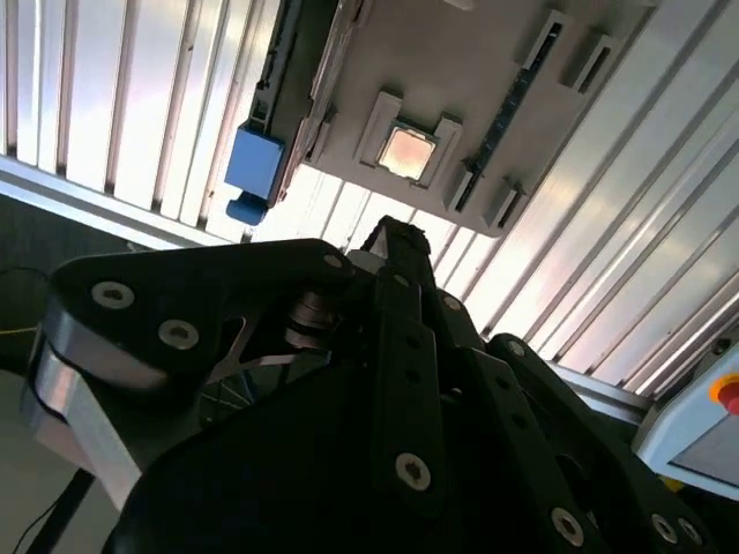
What is the distance between the camera and the point at x=627, y=305 in millimeters?

416

From the camera's point of view, is the point at x=303, y=494 or the point at x=19, y=354 farther away?

point at x=19, y=354

I want to know how far the point at x=230, y=511 is from the camera. [millimeters]

58

Does the point at x=726, y=369 or the point at x=280, y=487 sit farther from the camera?

point at x=726, y=369

depth of the point at x=382, y=311
[millimeters]

104

How far would I have to move to get from the point at x=382, y=311 to the point at x=280, y=487 in a straight line in millimeters?

48

how far between the point at x=19, y=354 and the point at x=230, y=511
[millimeters]

2025

